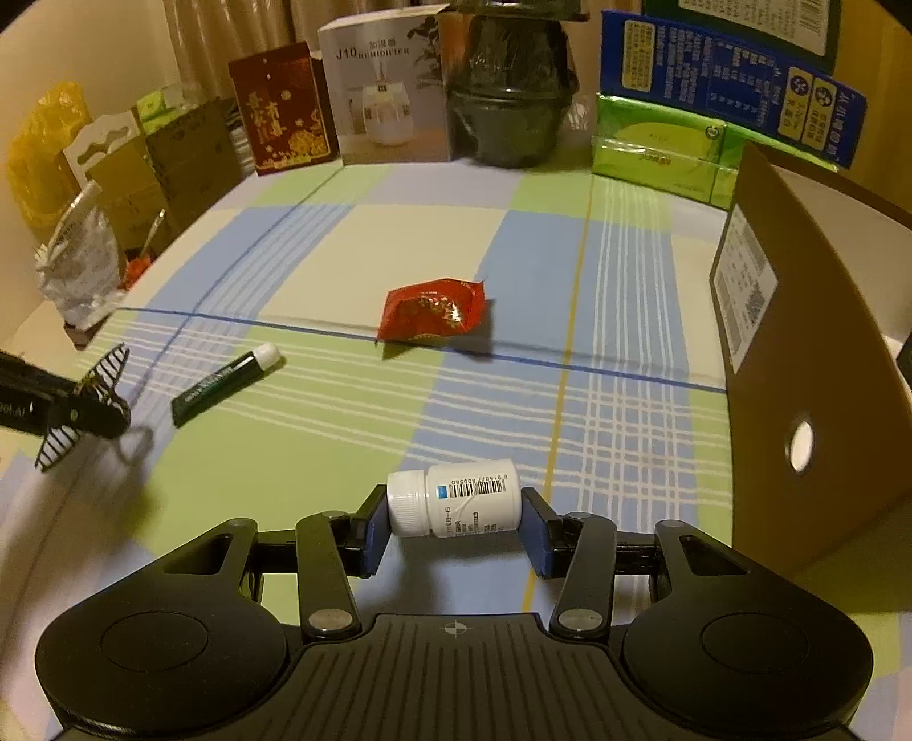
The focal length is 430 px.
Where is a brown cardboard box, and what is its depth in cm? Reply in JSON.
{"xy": [796, 366], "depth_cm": 13.0}
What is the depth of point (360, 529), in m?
0.102
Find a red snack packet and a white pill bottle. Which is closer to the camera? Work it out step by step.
Red snack packet: at (444, 307), depth: about 23.5 cm
White pill bottle: at (451, 500), depth: about 13.0 cm
Compare the depths: 13.0 < 23.5
Closer: white pill bottle
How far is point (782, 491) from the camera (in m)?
0.125
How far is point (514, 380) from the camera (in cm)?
23.1
